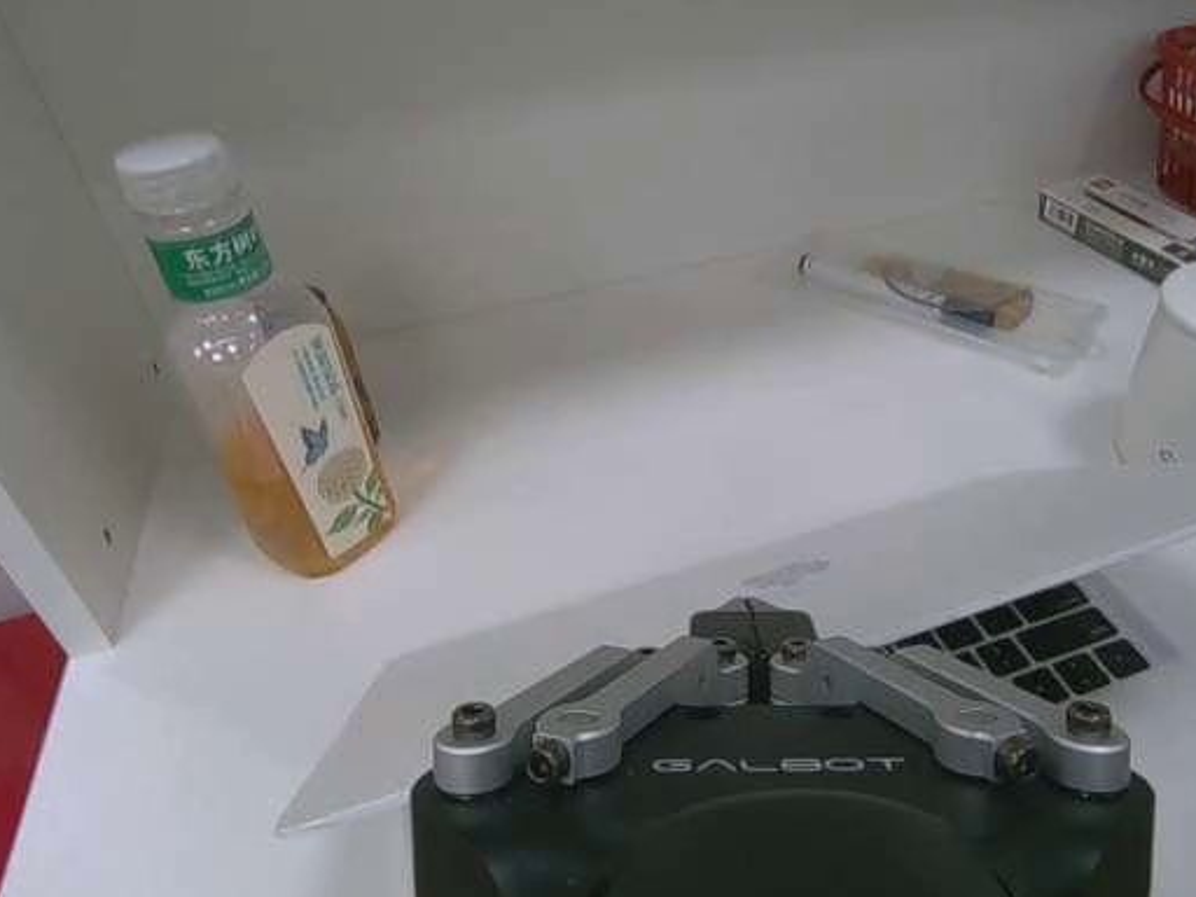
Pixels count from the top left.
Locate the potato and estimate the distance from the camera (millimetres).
The camera can't see the potato from here.

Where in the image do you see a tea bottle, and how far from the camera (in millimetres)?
[258, 391], 380 millimetres

